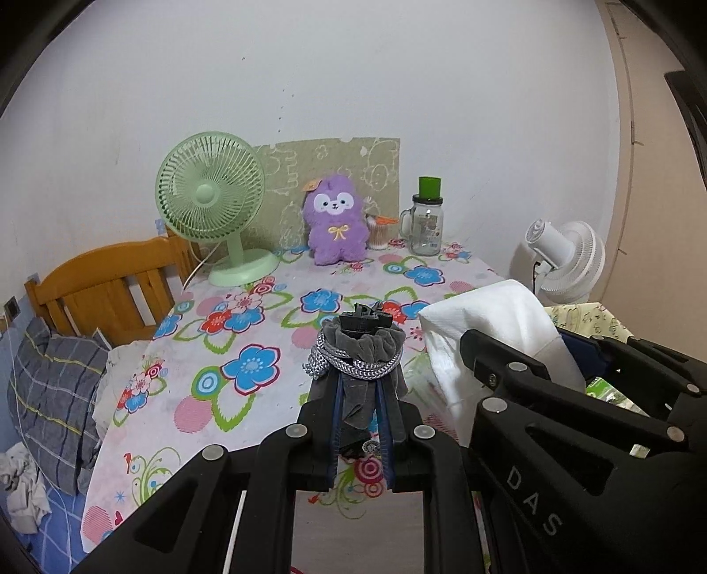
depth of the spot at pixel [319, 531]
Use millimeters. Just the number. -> 170
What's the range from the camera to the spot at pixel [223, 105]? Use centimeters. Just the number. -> 46.7
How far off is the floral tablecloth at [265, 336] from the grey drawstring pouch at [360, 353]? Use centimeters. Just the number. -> 32.3
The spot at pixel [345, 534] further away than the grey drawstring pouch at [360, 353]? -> Yep
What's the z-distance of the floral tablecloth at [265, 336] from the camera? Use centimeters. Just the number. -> 39.8
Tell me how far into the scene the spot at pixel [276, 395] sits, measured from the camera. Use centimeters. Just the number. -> 30.1
